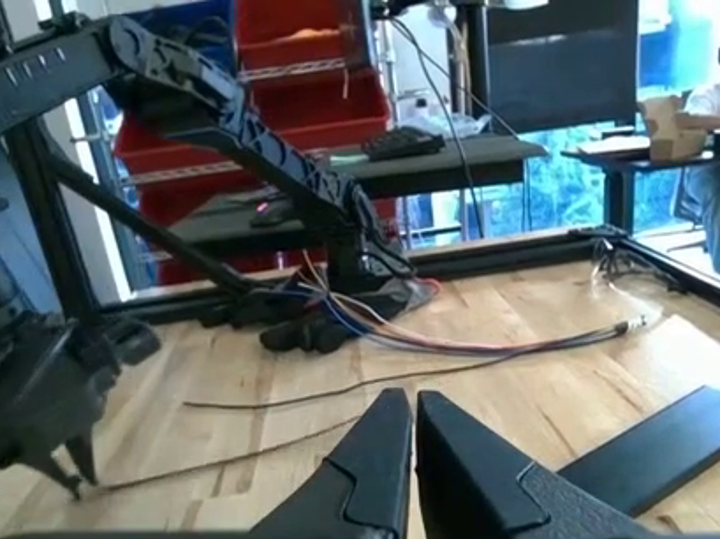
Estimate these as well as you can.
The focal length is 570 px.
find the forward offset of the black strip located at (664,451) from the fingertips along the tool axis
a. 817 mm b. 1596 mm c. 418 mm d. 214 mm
d
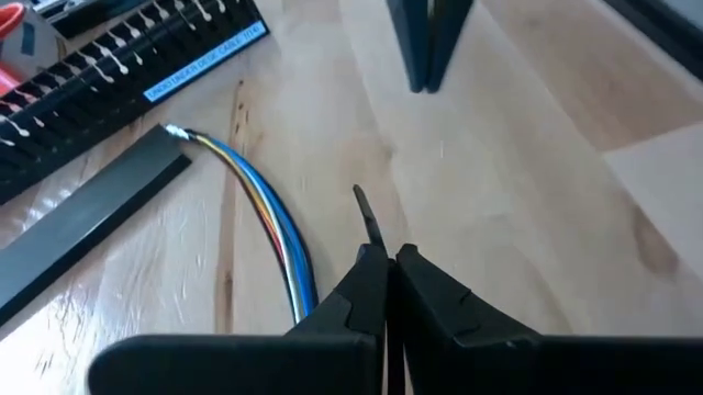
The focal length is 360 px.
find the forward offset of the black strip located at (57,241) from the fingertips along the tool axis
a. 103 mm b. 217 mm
a
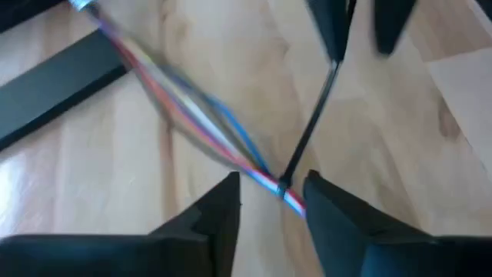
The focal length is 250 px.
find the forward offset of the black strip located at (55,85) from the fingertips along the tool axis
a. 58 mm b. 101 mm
b
